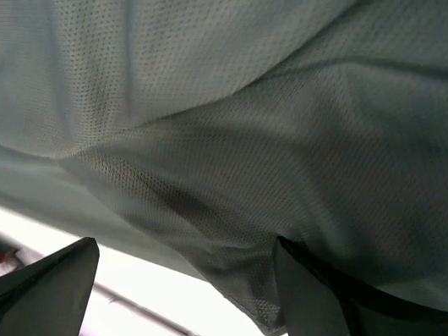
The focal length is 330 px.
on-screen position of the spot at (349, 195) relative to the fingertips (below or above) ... above
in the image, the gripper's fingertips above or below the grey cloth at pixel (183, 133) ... below
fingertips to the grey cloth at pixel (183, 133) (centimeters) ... 5.1
